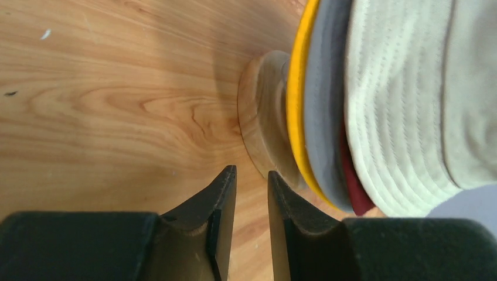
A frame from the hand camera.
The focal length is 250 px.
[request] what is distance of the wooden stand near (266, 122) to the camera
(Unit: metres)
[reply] 0.237 m or so.
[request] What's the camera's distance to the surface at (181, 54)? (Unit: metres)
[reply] 0.193 m, roughly.
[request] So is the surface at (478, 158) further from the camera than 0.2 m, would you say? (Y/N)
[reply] N
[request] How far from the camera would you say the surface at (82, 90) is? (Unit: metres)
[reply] Close to 0.135 m.
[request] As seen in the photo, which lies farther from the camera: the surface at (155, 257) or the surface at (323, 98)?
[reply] I'd go with the surface at (323, 98).
